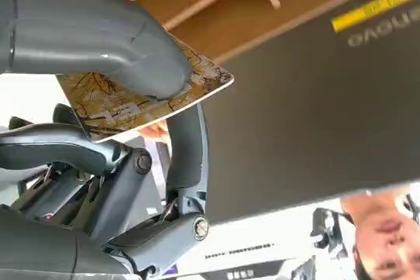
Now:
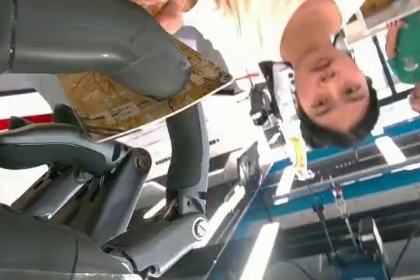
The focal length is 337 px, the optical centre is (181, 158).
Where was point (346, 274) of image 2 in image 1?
out of view
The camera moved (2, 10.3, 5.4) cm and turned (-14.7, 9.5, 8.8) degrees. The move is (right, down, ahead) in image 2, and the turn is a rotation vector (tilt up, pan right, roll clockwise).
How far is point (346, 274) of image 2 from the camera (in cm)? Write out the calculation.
In image 1: out of view, so can't triangulate
Estimated depth ≈ 200.1 cm
